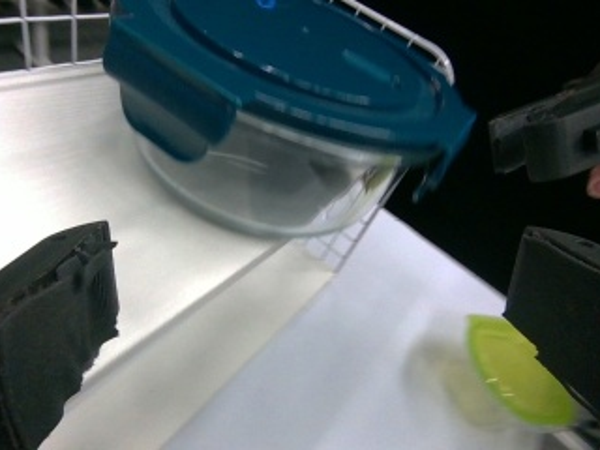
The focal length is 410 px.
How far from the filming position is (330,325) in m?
0.412

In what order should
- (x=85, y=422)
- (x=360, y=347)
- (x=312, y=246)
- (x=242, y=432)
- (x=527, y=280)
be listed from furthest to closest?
(x=312, y=246) → (x=360, y=347) → (x=242, y=432) → (x=85, y=422) → (x=527, y=280)

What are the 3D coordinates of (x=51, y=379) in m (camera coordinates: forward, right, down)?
(0.062, -0.040, 0.025)

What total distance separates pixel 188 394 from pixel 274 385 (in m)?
0.078

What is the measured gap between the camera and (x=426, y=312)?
480 millimetres

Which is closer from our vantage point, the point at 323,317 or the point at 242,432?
the point at 242,432

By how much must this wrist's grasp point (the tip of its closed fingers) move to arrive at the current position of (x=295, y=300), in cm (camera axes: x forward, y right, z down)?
(28.5, -0.7, 6.7)

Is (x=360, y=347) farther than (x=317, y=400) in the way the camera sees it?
Yes

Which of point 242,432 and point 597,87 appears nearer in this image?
point 597,87

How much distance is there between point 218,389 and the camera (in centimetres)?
31.0

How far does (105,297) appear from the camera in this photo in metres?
0.079

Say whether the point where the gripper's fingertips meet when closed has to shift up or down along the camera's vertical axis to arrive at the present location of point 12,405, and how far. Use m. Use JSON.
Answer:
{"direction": "down", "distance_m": 0.017}

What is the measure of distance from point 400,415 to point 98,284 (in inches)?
14.14

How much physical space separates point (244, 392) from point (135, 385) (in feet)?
0.288

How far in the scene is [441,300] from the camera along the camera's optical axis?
502 mm

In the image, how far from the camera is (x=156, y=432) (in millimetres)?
273

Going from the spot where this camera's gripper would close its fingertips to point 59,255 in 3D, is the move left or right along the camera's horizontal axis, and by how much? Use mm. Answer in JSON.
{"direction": "left", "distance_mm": 44}

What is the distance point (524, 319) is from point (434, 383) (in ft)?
1.186

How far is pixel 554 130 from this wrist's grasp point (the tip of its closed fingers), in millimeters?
117

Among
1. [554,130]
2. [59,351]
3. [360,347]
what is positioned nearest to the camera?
[59,351]

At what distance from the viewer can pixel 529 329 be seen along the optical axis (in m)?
0.086

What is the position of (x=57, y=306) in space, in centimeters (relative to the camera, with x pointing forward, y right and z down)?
(6.3, -4.0, 1.3)

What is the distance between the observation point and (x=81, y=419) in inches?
10.24

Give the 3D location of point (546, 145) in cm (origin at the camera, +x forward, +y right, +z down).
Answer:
(16.6, 9.7, -3.2)

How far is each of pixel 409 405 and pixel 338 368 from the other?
0.074m

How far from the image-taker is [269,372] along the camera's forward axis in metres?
0.351

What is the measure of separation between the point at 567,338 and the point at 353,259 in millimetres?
420
